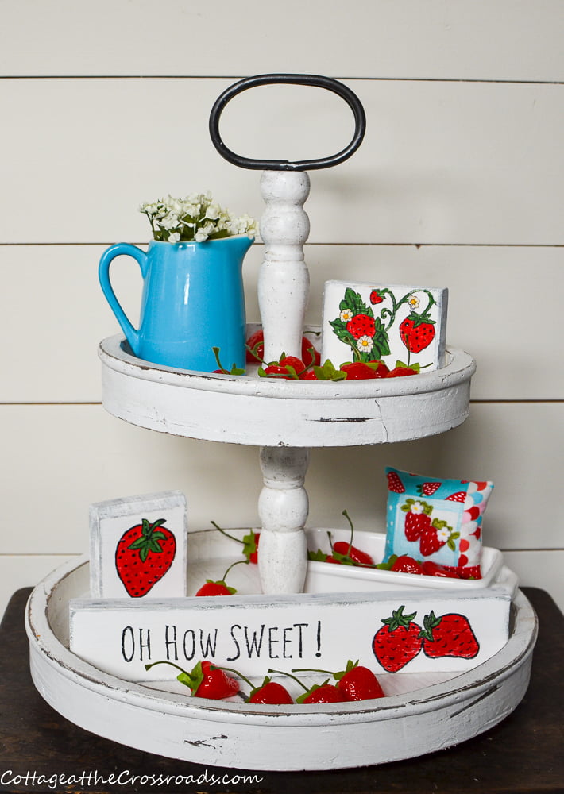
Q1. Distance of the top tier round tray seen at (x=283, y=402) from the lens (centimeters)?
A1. Somewhere near 88.1 centimeters.

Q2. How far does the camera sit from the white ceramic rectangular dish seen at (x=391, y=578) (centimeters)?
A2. 104.1 centimeters.

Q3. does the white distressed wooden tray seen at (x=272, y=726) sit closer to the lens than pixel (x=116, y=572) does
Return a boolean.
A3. True

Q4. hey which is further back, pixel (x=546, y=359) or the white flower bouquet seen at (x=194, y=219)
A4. It's pixel (x=546, y=359).

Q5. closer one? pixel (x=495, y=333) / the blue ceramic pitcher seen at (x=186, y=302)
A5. The blue ceramic pitcher seen at (x=186, y=302), I think.

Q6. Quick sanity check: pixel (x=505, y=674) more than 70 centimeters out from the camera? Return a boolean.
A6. True

